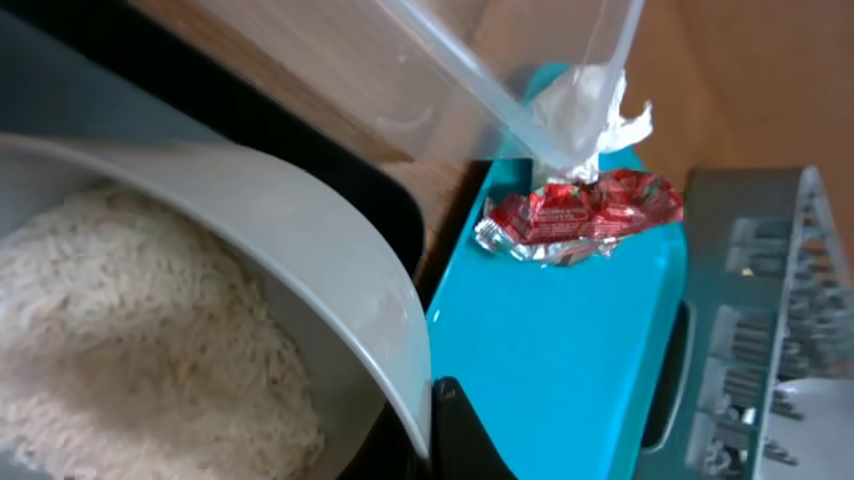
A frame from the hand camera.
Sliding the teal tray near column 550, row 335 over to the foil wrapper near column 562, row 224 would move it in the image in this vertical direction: up.
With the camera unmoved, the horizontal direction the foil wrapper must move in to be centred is left.
